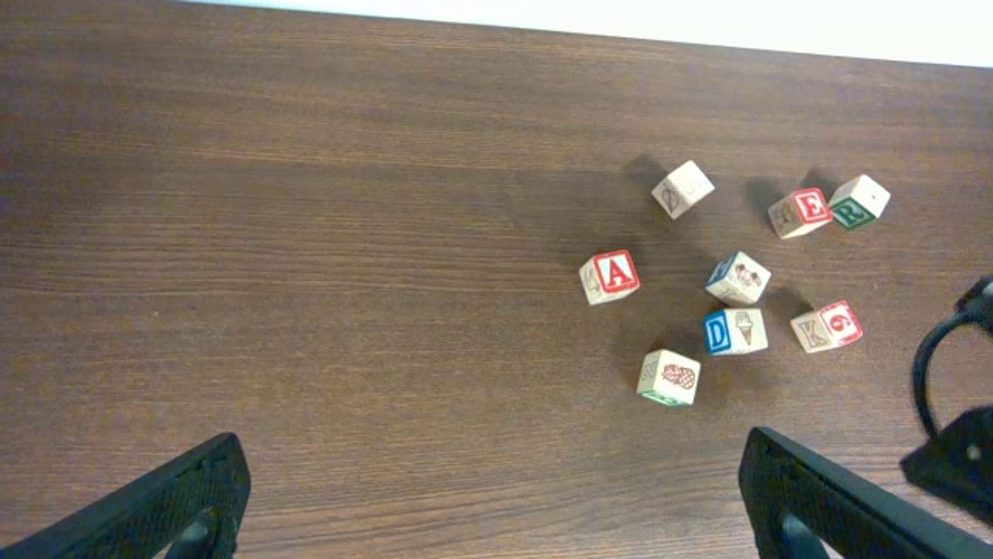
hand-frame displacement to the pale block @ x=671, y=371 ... Right: 122 millimetres, down: 141 millimetres and forward: 219 millimetres.
